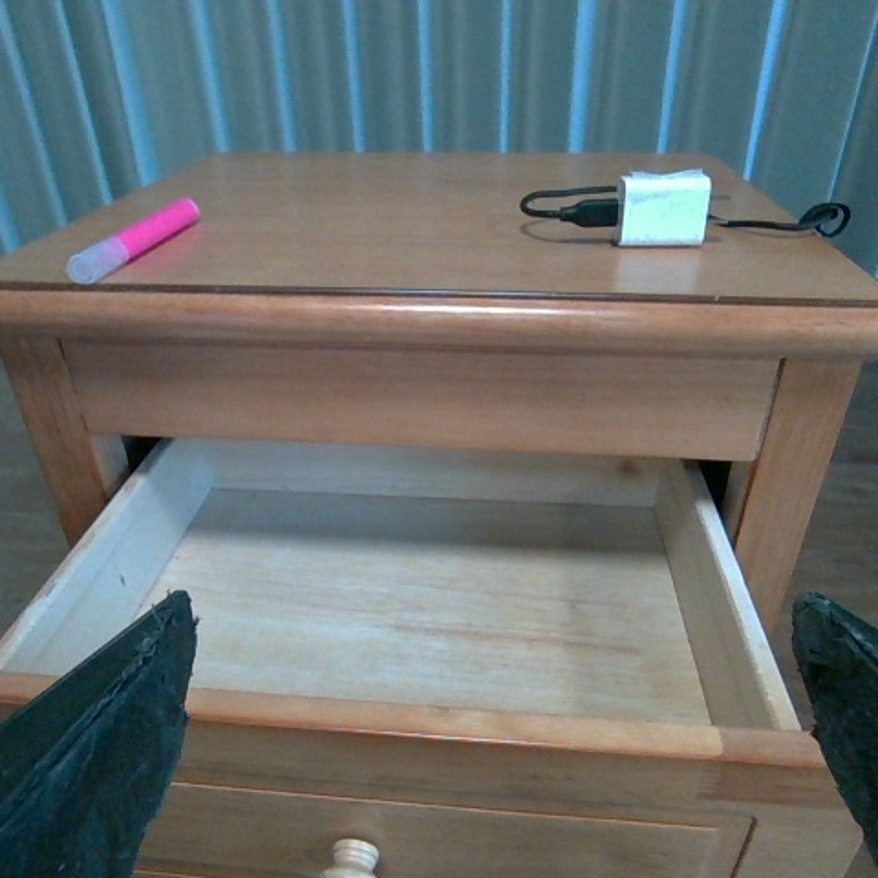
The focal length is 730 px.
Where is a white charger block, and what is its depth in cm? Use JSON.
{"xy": [663, 205], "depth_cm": 39.2}
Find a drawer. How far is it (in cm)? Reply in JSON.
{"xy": [503, 657], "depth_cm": 41.3}
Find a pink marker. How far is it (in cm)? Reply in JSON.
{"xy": [141, 236], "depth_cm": 40.3}
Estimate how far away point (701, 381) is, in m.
0.36
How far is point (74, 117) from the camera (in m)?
1.27
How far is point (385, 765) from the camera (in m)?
0.26
